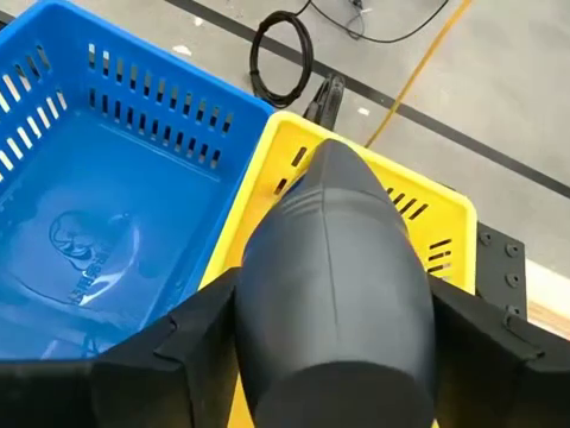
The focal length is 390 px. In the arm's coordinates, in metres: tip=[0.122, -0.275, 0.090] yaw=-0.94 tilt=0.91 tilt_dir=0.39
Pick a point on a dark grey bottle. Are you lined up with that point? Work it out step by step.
Dark grey bottle: pixel (335, 279)
Where the gripper would land if lowered straight down: (321, 282)
Gap right in the image: about -0.011 m (as if seen from straight overhead; perspective puts the point's pixel right of the landing spot)
Gap up in the image: about -0.013 m
Image right, in the arm's axes = (cos(yaw), sin(yaw)) = (cos(-0.94), sin(-0.94)) = (0.590, -0.808)
Image up, in the arm's axes = (-sin(yaw), cos(yaw)) = (0.808, 0.590)
Move = gap right * image right + gap up * image up = -0.011 * (0.590, -0.808) + (-0.013) * (0.808, 0.590) = (-0.017, 0.001) m
New position = tip + move = (0.122, -0.275) + (-0.017, 0.001) = (0.105, -0.274) m
Length of the move = sqrt((-0.017)^2 + 0.001^2) = 0.017 m
Lined up (within 0.02 m)? 0.017 < 0.02, so yes
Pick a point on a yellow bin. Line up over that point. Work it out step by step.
Yellow bin: pixel (442, 232)
Where the gripper would land if lowered straight down: (321, 282)
Gap right in the image: about 0.090 m
Gap up in the image: about 0.054 m
Image right, in the arm's axes = (cos(yaw), sin(yaw)) = (cos(-0.94), sin(-0.94)) = (0.590, -0.808)
Image up, in the arm's axes = (-sin(yaw), cos(yaw)) = (0.808, 0.590)
Move = gap right * image right + gap up * image up = 0.090 * (0.590, -0.808) + 0.054 * (0.808, 0.590) = (0.097, -0.041) m
New position = tip + move = (0.122, -0.275) + (0.097, -0.041) = (0.219, -0.316) m
Length of the move = sqrt(0.097^2 + (-0.041)^2) = 0.105 m
Already lined up (within 0.02 m)? 0.105 >= 0.02, so no
